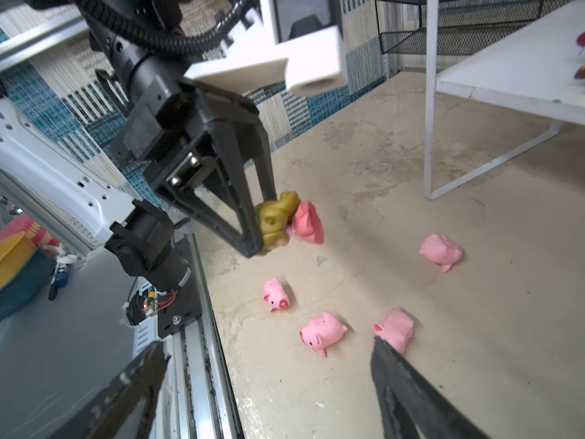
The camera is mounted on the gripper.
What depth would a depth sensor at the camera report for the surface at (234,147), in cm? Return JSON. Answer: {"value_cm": 14.7}
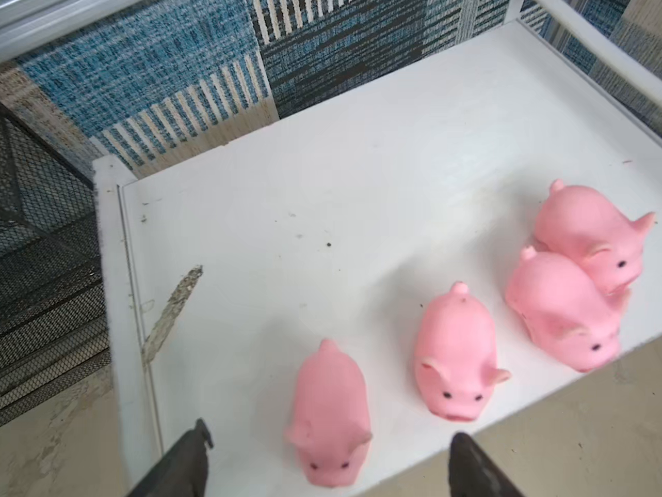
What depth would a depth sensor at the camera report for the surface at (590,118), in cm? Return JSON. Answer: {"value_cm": 20.3}
